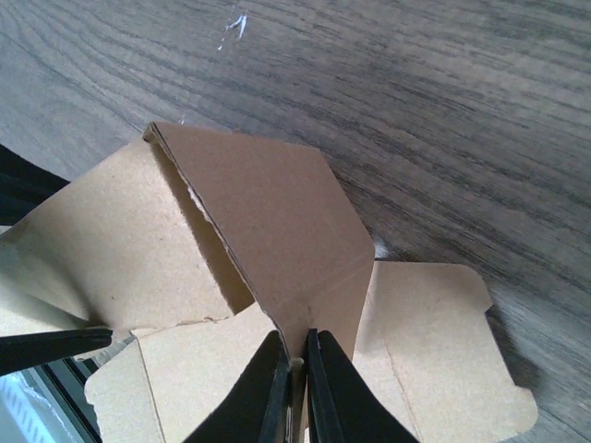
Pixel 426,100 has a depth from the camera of 14.4 centimeters.
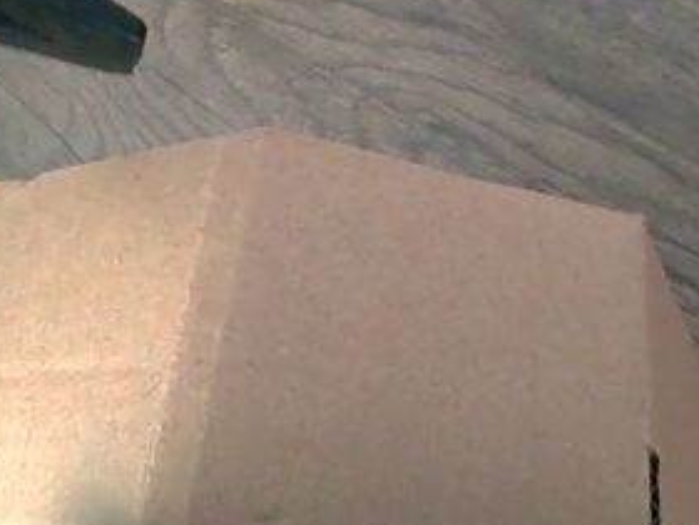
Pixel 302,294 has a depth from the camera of 11.1 centimeters.
